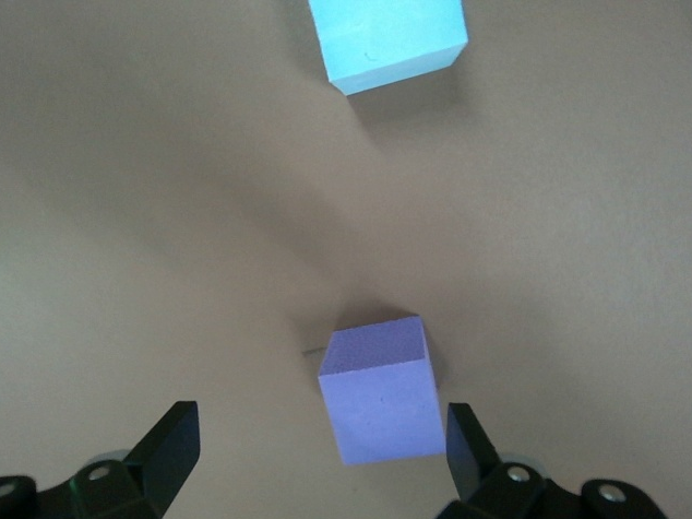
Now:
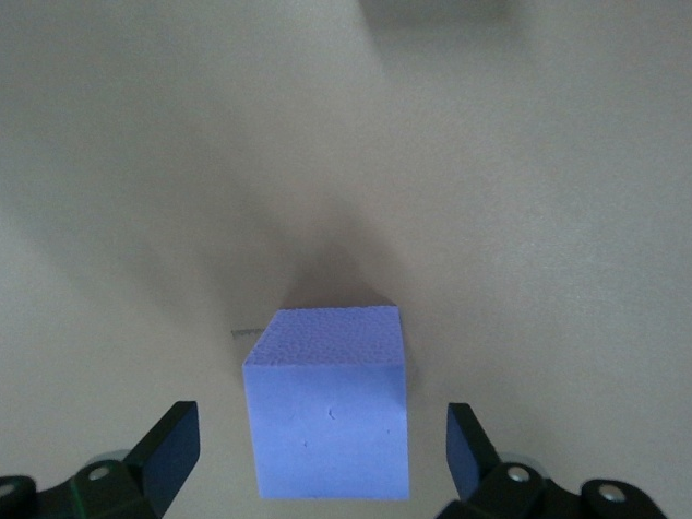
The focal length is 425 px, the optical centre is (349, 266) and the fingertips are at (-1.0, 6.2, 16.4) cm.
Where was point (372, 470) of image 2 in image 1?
[418, 434]
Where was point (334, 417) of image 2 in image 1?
[385, 403]
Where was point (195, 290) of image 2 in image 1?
[271, 326]
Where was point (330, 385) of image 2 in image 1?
[378, 381]
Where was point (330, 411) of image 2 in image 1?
[381, 398]
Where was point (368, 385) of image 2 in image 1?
[404, 377]
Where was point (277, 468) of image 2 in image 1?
[352, 442]
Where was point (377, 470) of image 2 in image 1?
[421, 434]
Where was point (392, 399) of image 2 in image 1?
[423, 384]
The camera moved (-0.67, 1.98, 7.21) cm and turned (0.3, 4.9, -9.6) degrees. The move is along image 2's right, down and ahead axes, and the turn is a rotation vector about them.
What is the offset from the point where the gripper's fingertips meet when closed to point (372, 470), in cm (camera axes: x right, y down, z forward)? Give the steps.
Same point in image 1: (418, 434)
Lens distortion: small
Without the rotation = (418, 434) rotated by (-0.3, -4.9, 9.6) degrees = (353, 441)
Disparity in y = 441 − 470 = -29 px
Pixels from centre = 441 − 266 = 175 px
Depth = (focal length × move down − pixels from centre × move ahead) / disparity = (425 × 1.98 − 175 × 7.21) / (-29) = (841.5 − 1261.75) / (-29) = -420.25 / (-29) = 14.5 cm
Right of the camera = (x − centre x) × depth / focal length = (372 − 349) × 14.5 / 425 = 0.8 cm
Down from the camera = (y − centre y) × depth / focal length = (470 − 266) × 14.5 / 425 = 7.0 cm
From the fingertips = (right, down, depth) − fingertips = (0.8, 7.0, 14.5) − (-1.0, 6.2, 16.4) = (1.8, 0.8, -1.9) cm
Is that point where the fingertips would close? yes
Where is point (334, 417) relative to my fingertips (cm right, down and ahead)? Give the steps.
Same point in image 1: (385, 403)
Lens distortion: small, but the parallax is too slight for a reliable depth
Estimated depth ≈ 14.9 cm
Right of the camera = (x − centre x) × depth / focal length = (334 − 349) × 14.9 / 425 = -0.5 cm
Down from the camera = (y − centre y) × depth / focal length = (417 − 266) × 14.9 / 425 = 5.3 cm
From the fingertips = (right, down, depth) − fingertips = (-0.5, 5.3, 14.9) − (-1.0, 6.2, 16.4) = (0.5, -0.9, -1.5) cm
Is that point where the fingertips would close? maybe
